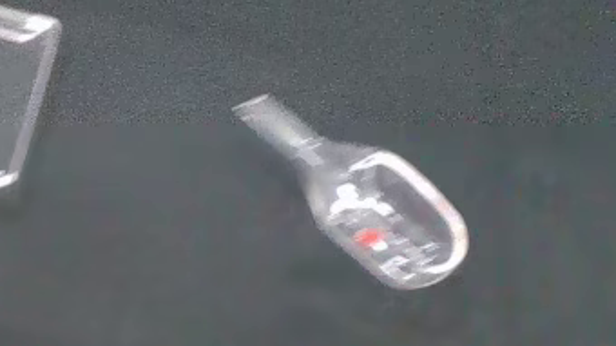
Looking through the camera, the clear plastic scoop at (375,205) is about 0.406m away.
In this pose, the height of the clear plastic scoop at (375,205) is 0.026m.
